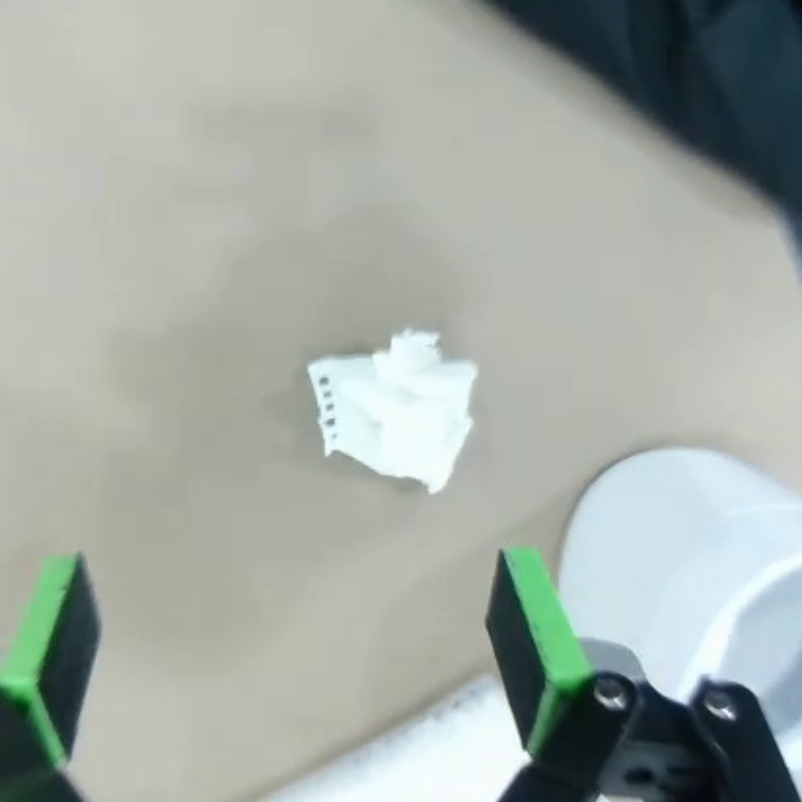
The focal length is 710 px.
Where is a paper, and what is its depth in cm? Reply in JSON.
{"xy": [396, 405], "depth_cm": 33.6}
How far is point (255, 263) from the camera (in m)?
0.316
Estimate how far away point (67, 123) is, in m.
0.288
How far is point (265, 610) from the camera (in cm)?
36.2
